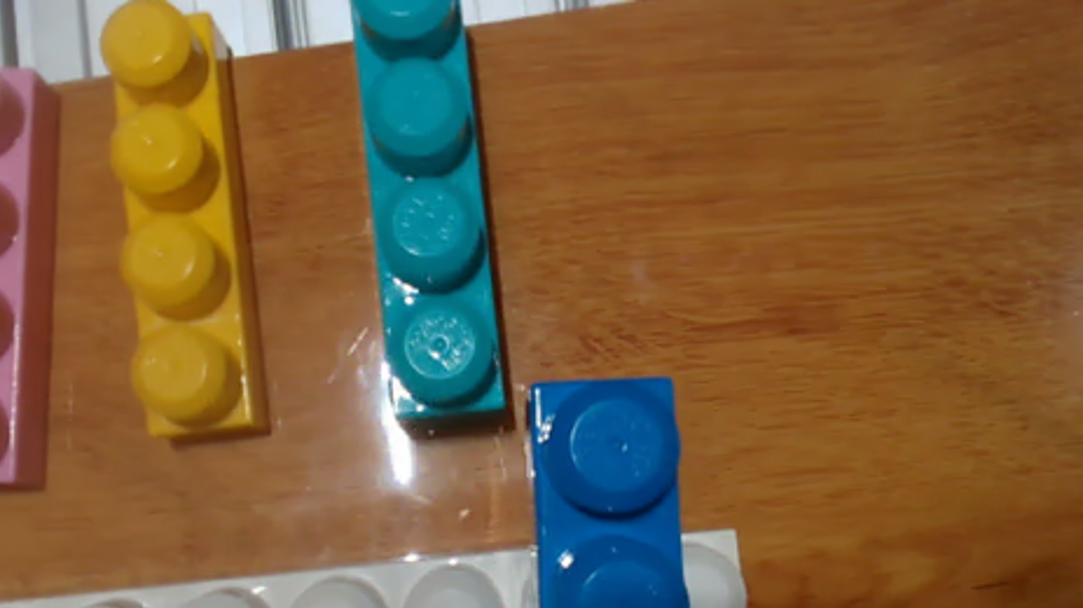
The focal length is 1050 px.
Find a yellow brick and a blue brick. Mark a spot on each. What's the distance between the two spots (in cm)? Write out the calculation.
Yellow brick: at (195, 384), depth ≈ 28.8 cm
Blue brick: at (419, 305), depth ≈ 27.0 cm
Offset across the image ≈ 6.5 cm
Depth offset = 28.8 − 27.0 = 1.8 cm
Total distance = √(offset across the image² + depth offset²) = √(6.5² + 1.8²) = 6.7 cm
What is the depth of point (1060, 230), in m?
0.321
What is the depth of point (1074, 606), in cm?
30.9
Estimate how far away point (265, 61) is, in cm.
33.6
